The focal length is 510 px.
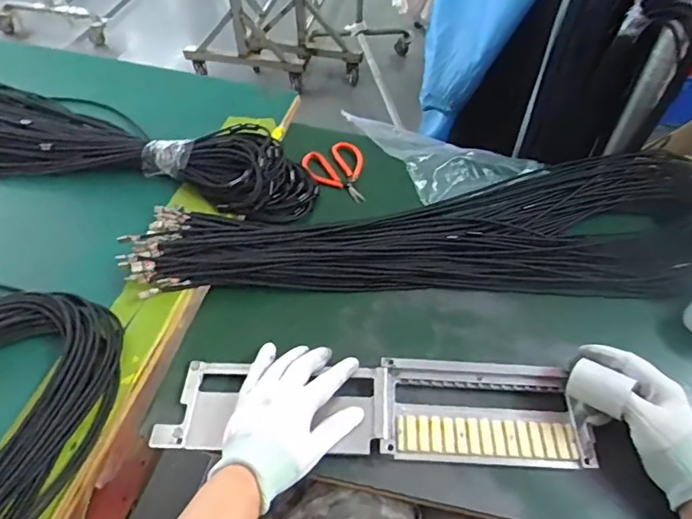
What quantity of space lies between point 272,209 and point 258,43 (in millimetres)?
1590

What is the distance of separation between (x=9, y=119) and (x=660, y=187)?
0.871 metres

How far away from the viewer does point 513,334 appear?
0.563 meters

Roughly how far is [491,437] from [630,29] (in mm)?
528

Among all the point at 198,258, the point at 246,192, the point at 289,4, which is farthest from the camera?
the point at 289,4

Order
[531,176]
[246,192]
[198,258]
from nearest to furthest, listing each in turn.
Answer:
[198,258] → [246,192] → [531,176]

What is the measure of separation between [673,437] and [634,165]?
0.384 m

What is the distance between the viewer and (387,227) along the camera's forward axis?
62.8 cm

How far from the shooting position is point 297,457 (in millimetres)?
439

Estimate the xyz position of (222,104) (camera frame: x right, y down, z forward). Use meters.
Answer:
(-0.196, -0.247, 0.816)

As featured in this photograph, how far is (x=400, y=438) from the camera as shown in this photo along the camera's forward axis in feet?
1.574

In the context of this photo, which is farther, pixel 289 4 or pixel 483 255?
pixel 289 4

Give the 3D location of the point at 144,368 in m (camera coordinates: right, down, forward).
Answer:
(-0.202, 0.109, 0.515)

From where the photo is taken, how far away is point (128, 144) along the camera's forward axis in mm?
686

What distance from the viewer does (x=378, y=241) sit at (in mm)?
609

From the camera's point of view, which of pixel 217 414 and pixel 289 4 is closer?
pixel 217 414

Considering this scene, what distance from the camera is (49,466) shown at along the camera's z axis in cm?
45.5

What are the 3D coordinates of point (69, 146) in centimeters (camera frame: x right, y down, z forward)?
(-36.2, -14.7, 67.5)

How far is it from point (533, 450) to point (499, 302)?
0.171 meters

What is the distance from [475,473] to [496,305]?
7.68 inches

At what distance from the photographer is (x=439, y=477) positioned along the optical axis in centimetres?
46.3

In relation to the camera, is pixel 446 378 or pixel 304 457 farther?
pixel 446 378

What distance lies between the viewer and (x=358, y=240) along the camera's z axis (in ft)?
2.008
